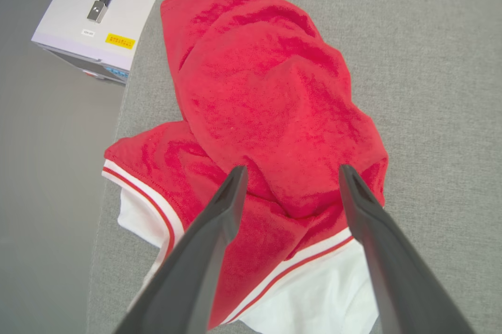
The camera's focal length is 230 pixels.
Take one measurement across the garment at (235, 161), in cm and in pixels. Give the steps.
Physical size ≈ 23.0 cm
Opposite edges: (105, 152), (385, 172)
Size in pixels = √((385 - 105)² + (172 - 152)²) = 281 px
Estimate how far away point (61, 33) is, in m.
0.443
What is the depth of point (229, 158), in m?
0.153
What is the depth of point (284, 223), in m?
0.148
